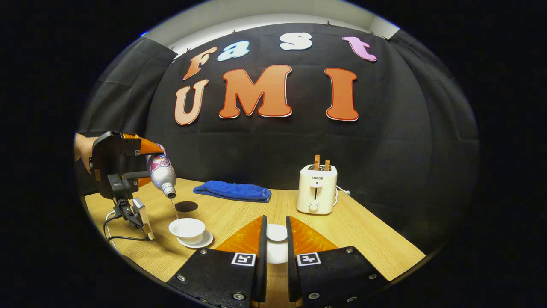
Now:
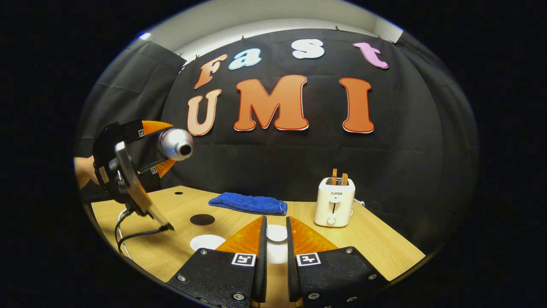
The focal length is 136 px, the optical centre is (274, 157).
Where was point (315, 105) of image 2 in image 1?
[299, 94]
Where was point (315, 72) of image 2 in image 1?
[301, 62]
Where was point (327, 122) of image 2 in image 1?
[310, 110]
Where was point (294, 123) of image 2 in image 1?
[277, 110]
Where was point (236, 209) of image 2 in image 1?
[219, 196]
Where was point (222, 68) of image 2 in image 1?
[211, 60]
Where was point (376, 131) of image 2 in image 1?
[360, 120]
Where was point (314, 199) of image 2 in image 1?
[296, 185]
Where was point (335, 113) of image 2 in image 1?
[319, 101]
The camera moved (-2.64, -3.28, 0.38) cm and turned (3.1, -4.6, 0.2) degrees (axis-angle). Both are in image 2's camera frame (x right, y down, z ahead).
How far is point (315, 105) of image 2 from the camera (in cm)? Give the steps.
In image 1: (299, 94)
Lens distortion: too large to triangulate
Depth by eye ≈ 53.3 cm
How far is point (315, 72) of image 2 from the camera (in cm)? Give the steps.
In image 1: (301, 62)
Lens distortion: too large to triangulate
Depth by eye ≈ 51.7 cm
